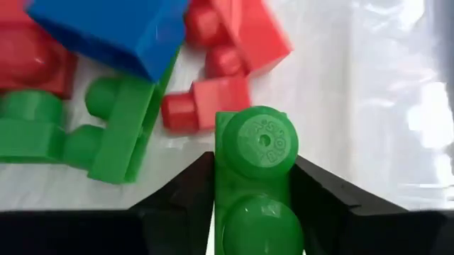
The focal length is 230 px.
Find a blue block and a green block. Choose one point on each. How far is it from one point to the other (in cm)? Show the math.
Blue block: at (126, 32), depth: about 10.6 cm
Green block: at (257, 230), depth: about 7.2 cm
Gap across the image: about 9.5 cm
Depth gap = 10.6 - 7.2 = 3.4 cm
Straight-line distance = sqrt(gap across the image^2 + depth gap^2) = sqrt(9.5^2 + 3.4^2) = 10.1 cm
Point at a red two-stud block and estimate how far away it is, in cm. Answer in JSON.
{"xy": [37, 62], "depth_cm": 12.5}
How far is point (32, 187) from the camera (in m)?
0.139
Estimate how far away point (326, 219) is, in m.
0.071
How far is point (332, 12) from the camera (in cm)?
22.9
